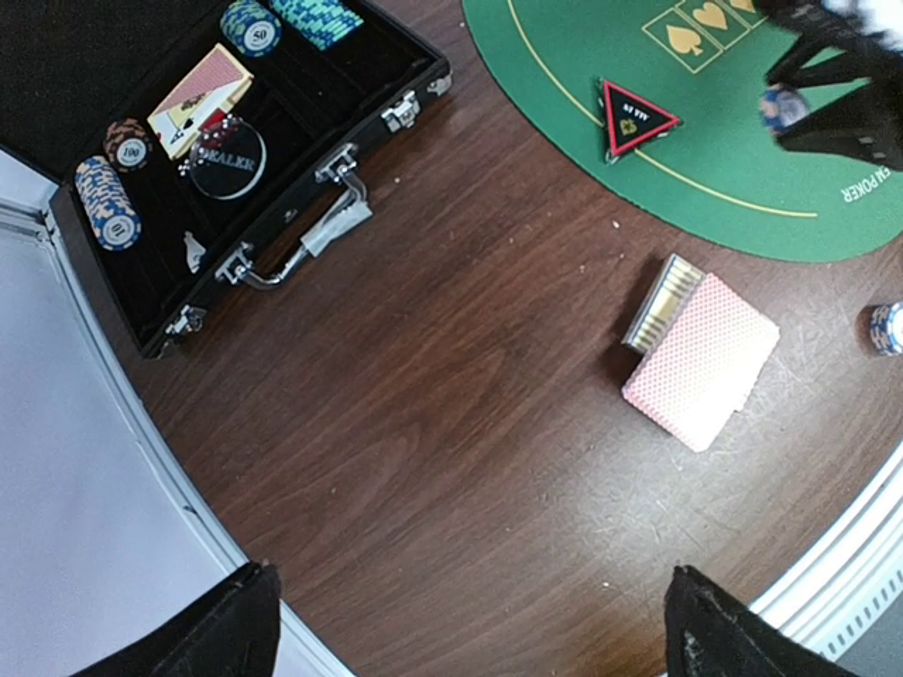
Input: What is the two-direction offset between the gripper axis and the red triangle? In centimetres, please.
Output: Right 12.6 cm / up 11.7 cm
Input: What is the two-direction offset between the gripper axis and the black case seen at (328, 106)? In centimetres, please.
Output: Left 10.0 cm / up 12.3 cm
Input: Estimate how much forward motion is left before the fingertips come level with the black case. In centimetres, please.
Output: Approx. 27.7 cm
Input: Would the gripper still be short of the red triangle after advancing 64 cm in the direction it points? Return a boolean.
Output: False
